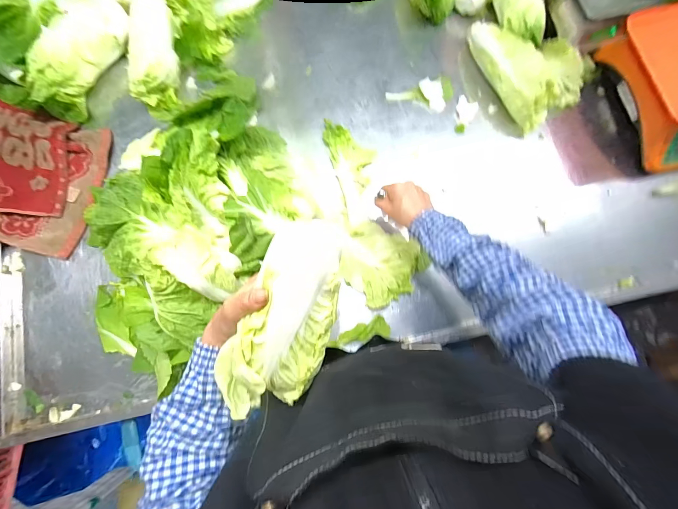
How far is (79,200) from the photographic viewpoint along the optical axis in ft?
1.615

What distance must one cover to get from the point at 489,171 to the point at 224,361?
0.511 meters

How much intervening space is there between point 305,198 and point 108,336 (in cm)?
35.7

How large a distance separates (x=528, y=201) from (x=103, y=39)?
2.502 feet

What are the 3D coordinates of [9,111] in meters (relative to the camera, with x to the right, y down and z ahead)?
(-0.531, -0.231, 0.498)

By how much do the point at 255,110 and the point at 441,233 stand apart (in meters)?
0.404

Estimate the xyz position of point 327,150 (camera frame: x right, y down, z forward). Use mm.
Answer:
(-21, -187, 558)

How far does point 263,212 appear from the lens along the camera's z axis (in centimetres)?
48.2

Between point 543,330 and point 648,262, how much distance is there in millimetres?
231

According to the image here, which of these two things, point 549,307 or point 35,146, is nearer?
point 549,307

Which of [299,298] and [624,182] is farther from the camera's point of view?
[624,182]

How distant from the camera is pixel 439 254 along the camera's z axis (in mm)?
408

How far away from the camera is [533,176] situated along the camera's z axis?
0.519 metres

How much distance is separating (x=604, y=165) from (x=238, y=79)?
61.5cm

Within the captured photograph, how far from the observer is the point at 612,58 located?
1.455 ft

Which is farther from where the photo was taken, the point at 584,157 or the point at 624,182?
the point at 584,157

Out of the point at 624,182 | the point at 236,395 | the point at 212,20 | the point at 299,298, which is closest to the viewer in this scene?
the point at 299,298

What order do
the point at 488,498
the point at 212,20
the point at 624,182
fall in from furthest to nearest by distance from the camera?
the point at 212,20 → the point at 624,182 → the point at 488,498

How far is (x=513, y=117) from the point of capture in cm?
51.8

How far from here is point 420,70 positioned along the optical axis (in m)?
0.573

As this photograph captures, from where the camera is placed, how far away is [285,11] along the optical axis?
1.979 feet

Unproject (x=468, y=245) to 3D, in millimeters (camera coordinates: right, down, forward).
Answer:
(163, -12, 389)

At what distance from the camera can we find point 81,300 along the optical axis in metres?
0.461
